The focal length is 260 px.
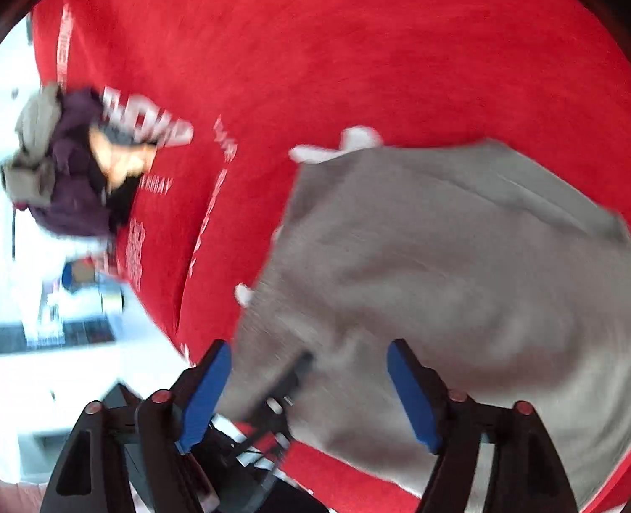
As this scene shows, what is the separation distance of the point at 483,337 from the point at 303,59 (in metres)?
0.250

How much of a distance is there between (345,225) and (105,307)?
3662 mm

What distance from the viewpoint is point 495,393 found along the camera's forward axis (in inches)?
4.81

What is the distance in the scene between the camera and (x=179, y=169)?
49.7 cm

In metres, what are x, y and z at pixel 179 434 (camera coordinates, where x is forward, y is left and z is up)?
(0.059, 0.043, -0.056)

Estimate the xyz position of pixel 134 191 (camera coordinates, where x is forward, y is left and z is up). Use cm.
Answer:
(64.5, 56.0, 21.4)

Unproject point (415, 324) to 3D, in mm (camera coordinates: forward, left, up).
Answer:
(174, -74, -48)

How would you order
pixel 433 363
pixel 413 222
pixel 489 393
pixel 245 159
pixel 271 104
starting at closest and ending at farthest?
pixel 489 393, pixel 433 363, pixel 413 222, pixel 271 104, pixel 245 159

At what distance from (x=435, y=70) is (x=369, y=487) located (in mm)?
371

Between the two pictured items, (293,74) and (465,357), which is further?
(293,74)

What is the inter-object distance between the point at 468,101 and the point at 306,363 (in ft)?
0.745

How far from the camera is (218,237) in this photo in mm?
371

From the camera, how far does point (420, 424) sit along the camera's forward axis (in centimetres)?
7.0

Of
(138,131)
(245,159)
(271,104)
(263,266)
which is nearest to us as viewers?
(271,104)

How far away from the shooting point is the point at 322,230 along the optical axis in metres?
0.226

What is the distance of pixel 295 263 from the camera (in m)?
0.223

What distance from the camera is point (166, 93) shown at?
304mm

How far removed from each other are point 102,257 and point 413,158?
3.777 ft

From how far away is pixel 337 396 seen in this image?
183 millimetres

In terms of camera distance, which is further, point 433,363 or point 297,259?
point 297,259

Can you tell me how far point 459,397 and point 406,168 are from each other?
18.5cm

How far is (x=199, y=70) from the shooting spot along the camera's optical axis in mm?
220

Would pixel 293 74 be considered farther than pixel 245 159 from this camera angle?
No
